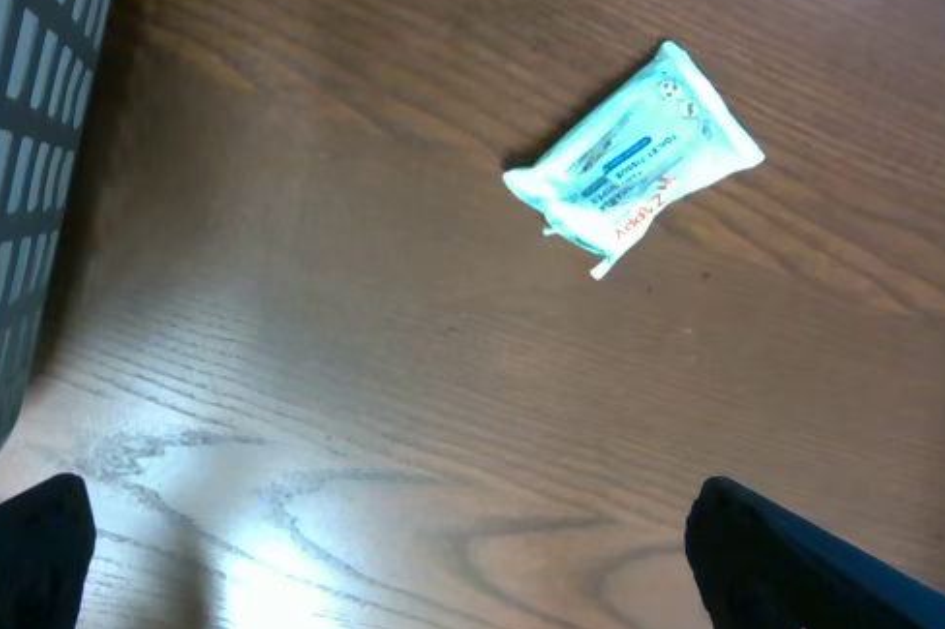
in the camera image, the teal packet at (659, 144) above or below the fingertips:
above
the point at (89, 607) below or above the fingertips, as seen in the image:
below
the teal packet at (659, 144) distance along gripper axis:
27 centimeters
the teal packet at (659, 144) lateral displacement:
15 centimeters right
